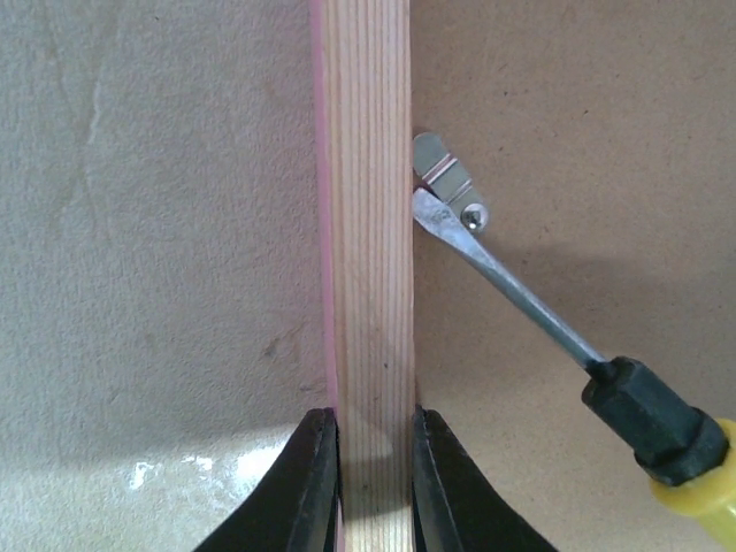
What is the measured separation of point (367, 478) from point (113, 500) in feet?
0.191

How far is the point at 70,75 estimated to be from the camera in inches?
3.21

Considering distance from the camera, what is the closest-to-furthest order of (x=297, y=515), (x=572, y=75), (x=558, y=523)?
(x=297, y=515), (x=572, y=75), (x=558, y=523)

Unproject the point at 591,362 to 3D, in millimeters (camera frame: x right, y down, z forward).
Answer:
(42, 16, 84)

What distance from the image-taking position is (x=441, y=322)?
0.104 metres

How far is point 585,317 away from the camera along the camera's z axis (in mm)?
105

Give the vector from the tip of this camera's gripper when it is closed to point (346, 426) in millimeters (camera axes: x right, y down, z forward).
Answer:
(-6, -5, -9)

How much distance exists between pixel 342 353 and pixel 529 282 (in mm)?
47

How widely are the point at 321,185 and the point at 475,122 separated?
0.117 feet

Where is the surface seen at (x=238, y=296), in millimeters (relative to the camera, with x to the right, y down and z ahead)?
(-28, 4, 96)

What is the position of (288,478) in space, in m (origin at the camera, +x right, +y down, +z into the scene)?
(-0.012, 0.029, 0.064)

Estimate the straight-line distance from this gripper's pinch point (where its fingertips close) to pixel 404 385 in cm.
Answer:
1.5

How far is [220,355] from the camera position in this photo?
97 mm

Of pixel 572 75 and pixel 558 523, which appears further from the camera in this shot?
pixel 558 523

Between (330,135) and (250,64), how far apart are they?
2.6 cm

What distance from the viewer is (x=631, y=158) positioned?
10.0 cm

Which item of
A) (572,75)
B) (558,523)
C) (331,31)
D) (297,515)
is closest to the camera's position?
(297,515)

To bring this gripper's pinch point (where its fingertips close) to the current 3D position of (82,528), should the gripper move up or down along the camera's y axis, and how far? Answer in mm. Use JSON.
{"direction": "down", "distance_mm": 22}

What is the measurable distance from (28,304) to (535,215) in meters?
0.106

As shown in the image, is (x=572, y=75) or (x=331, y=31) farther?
(x=572, y=75)

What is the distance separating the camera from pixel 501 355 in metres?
0.108

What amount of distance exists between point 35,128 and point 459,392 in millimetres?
103

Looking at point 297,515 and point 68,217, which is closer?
point 297,515

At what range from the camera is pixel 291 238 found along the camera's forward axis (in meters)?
0.096

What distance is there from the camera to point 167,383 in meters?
0.096

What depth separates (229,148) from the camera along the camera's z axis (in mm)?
90

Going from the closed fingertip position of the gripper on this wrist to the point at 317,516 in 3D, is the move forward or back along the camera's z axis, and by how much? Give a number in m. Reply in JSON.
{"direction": "back", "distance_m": 0.030}
